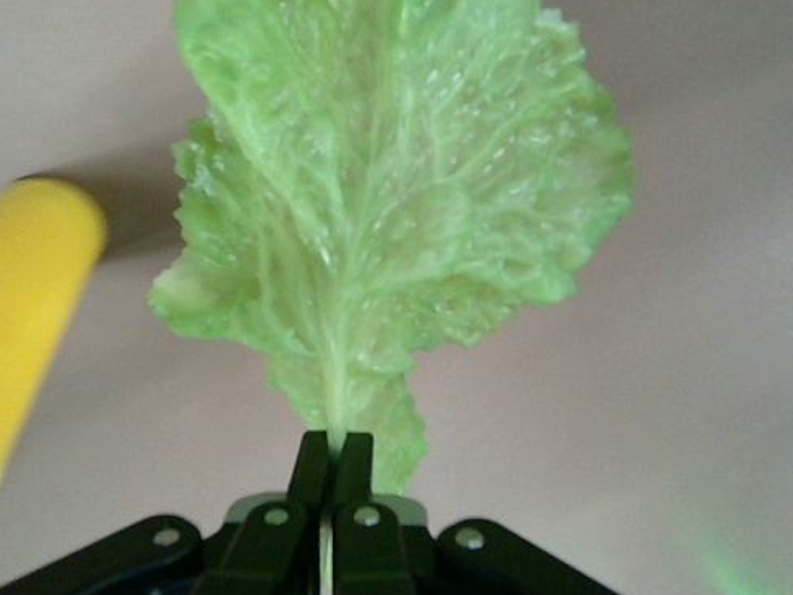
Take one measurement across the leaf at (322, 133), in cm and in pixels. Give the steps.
Actual span ≈ 10.3 cm
Endpoints: (173, 18), (543, 304)
Apparent span = sqrt((543 - 173)^2 + (304 - 18)^2) = 468 px
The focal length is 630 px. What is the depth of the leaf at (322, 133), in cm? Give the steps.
Depth = focal length * actual span / apparent span = 630 * 10.3 / 468 = 13.9 cm
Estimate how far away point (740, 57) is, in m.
0.26
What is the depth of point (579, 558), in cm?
45.2
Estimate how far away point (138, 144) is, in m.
0.25
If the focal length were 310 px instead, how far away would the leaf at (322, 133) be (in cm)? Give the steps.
Depth = focal length * actual span / apparent span = 310 * 10.3 / 468 = 6.8 cm
